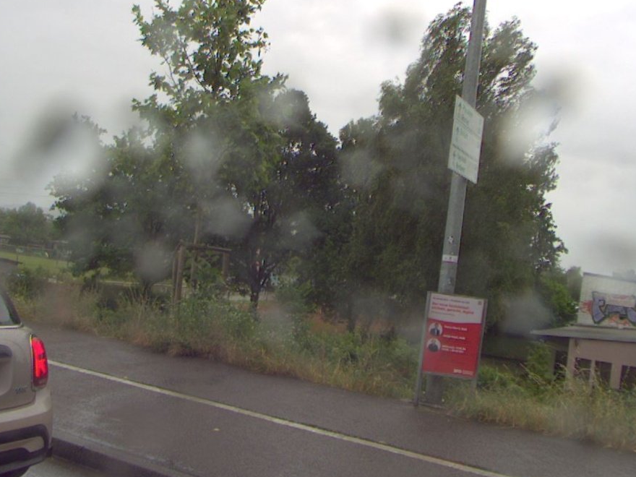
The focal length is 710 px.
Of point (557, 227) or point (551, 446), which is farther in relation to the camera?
point (557, 227)

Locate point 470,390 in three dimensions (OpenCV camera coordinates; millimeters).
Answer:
(1936, 1879, 9343)

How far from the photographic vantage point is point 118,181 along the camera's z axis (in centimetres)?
4138

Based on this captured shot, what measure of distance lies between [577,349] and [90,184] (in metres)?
28.5

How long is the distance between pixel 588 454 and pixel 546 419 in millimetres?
824

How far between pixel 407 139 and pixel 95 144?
20.1 meters

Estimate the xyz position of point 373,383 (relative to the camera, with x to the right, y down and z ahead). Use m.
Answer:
(0.65, 1.69, 8.70)

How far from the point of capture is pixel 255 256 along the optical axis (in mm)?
42752

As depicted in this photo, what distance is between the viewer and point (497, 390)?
9.49 m

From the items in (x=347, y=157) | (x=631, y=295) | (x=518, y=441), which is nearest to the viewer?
(x=518, y=441)

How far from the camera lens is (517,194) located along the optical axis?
3692cm

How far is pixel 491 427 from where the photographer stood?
7.60 meters

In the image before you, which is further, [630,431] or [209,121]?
[209,121]

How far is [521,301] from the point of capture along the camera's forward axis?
50791 millimetres

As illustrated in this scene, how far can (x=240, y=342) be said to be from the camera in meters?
9.20

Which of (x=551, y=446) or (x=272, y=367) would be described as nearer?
(x=551, y=446)

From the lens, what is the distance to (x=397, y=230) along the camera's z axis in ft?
114

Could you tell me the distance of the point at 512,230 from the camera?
36760 millimetres

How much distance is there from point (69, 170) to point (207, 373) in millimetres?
38322

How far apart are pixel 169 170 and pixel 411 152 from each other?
27649 millimetres

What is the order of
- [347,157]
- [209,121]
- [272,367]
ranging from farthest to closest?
1. [347,157]
2. [209,121]
3. [272,367]

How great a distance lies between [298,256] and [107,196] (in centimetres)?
1270

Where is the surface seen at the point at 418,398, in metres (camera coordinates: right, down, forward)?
(1.19, 1.85, 8.68)
